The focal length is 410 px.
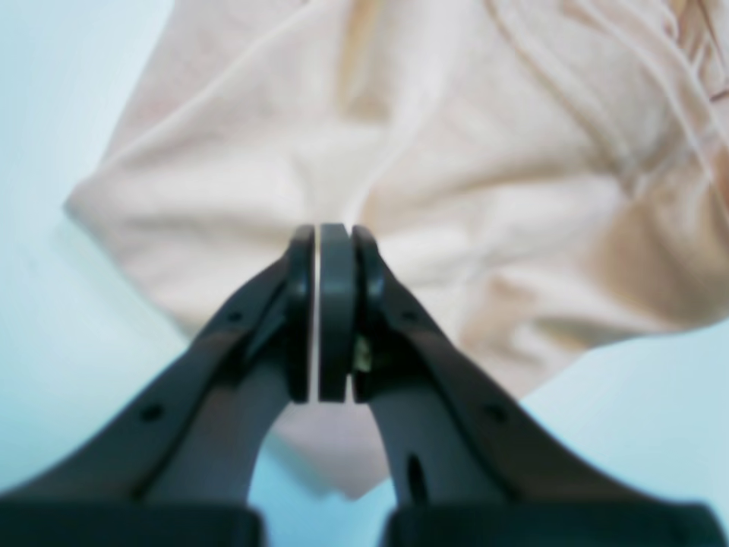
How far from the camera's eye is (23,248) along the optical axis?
0.203 metres

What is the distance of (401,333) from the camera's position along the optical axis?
80mm

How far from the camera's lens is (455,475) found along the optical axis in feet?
0.207

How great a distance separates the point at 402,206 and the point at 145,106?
0.117 meters

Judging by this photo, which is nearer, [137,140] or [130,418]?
[130,418]

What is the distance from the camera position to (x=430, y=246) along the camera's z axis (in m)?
0.174

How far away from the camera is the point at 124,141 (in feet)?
0.572

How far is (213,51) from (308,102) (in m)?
0.043

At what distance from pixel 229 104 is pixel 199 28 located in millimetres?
32

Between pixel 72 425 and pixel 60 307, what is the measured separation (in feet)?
0.234

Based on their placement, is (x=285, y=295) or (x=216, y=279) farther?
(x=216, y=279)

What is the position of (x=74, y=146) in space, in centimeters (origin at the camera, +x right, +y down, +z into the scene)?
(-13.5, -5.9, 18.0)

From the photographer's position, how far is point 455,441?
62 mm

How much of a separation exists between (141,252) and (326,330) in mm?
137

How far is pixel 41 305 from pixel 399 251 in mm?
199

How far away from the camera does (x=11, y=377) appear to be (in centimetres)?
22.2

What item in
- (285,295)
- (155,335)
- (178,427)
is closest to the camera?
(178,427)

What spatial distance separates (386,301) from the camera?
0.090m

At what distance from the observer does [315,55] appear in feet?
0.514

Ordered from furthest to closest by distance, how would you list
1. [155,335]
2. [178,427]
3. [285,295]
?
1. [155,335]
2. [285,295]
3. [178,427]

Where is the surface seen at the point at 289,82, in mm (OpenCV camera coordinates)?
(-29, -75, 160)

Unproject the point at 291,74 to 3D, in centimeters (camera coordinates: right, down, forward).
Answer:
(-2.8, -7.7, 15.9)
